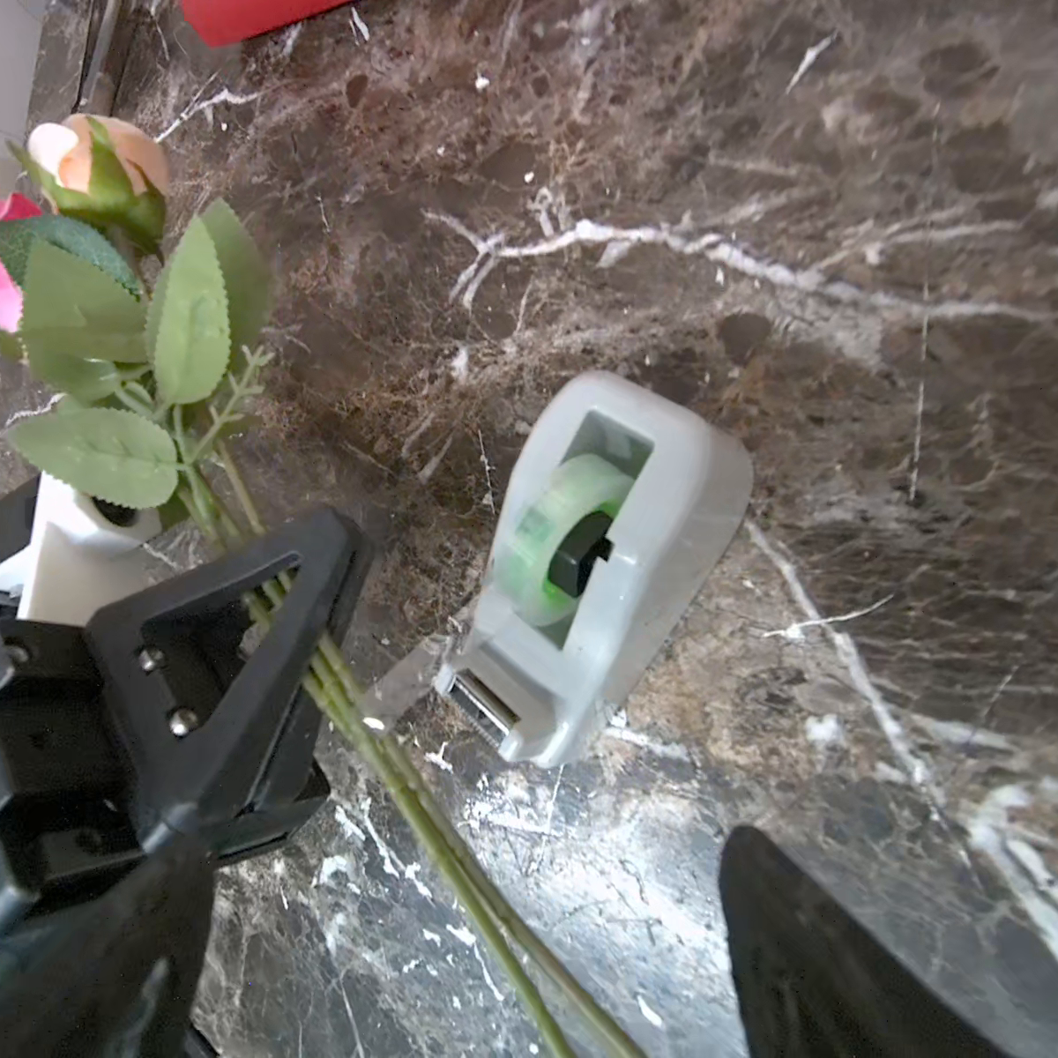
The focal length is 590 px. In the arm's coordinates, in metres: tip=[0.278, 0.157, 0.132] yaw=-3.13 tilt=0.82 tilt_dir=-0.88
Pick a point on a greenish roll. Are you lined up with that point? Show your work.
Greenish roll: pixel (586, 487)
Going straight down, the gripper lands at: (673, 739)
Offset right in the image ≈ -0.005 m
Offset up in the image ≈ 0.070 m
Image right, in the arm's axes = (cos(yaw), sin(yaw)) = (cos(-3.13), sin(-3.13)) = (-1.000, -0.012)
Image up, in the arm's axes = (-sin(yaw), cos(yaw)) = (0.012, -1.000)
Move = offset right × image right + offset up × image up = -0.005 × (-1.000, -0.012) + 0.070 × (0.012, -1.000) = (0.006, -0.070) m
Goal = tip + move = (0.278, 0.157) + (0.006, -0.070) = (0.284, 0.087) m
Length of the move = √(0.006² + (-0.070)²) = 0.070 m
Lined up (within 0.02 m)? 0.070 ≥ 0.02, so no
